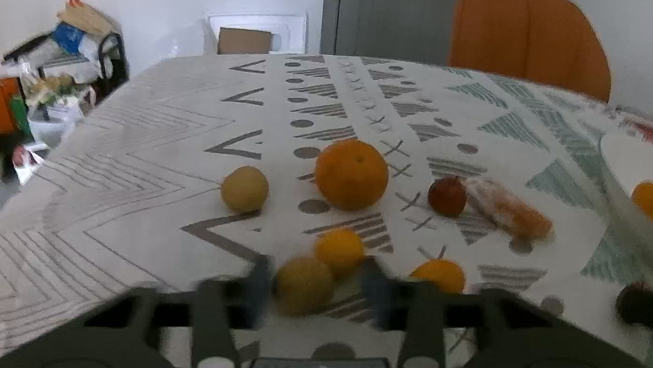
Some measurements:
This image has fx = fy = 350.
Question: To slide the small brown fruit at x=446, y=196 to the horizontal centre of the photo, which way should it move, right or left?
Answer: left

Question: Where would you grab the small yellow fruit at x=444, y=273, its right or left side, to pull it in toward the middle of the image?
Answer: left

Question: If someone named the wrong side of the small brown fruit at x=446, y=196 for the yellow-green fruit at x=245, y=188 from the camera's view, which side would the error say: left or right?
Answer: right

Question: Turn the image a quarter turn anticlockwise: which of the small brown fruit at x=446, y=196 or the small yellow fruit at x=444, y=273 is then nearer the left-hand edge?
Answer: the small brown fruit

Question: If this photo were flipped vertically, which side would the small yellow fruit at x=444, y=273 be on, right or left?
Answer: right

